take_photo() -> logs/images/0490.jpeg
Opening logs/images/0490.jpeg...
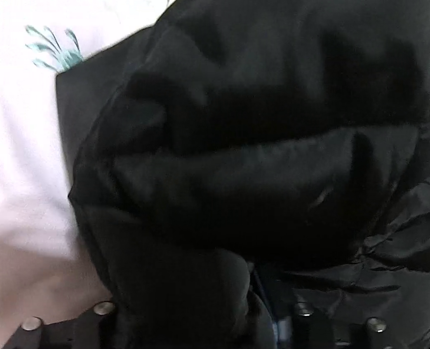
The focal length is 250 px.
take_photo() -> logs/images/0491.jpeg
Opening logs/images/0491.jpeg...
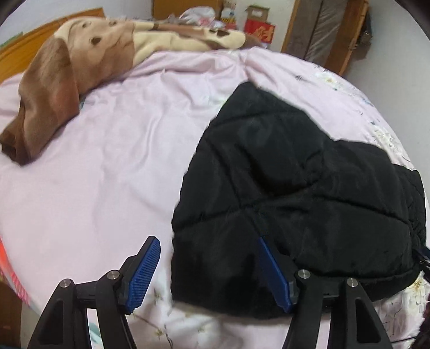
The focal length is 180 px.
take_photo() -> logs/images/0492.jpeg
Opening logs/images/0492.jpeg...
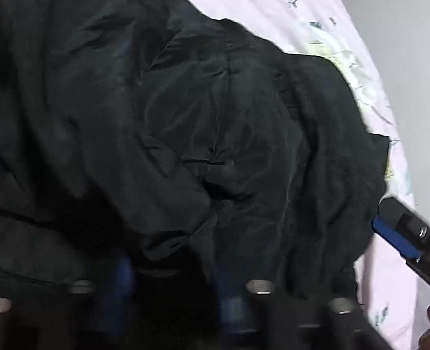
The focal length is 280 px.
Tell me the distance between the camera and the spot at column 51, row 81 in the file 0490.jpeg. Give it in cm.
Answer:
7.9 cm
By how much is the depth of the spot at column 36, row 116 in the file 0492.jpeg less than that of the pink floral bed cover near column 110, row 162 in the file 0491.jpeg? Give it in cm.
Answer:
16.6 cm
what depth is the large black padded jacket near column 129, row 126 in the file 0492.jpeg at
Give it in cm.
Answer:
13.8 cm
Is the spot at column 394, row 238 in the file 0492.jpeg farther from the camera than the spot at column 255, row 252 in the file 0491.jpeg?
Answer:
Yes
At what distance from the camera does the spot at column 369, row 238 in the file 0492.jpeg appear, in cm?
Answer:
29.8 cm
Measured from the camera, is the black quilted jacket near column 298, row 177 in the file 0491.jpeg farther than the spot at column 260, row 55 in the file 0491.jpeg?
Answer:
No
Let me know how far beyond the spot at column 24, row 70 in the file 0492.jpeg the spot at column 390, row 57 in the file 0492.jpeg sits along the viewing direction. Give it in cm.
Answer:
100.5 cm
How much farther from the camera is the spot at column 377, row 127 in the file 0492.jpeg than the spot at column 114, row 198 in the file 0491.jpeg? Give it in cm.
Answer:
18.4 cm
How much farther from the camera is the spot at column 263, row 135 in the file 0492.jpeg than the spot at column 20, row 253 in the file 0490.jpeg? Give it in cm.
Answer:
11.7 cm
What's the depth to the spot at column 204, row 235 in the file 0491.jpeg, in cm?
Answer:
14.3 cm
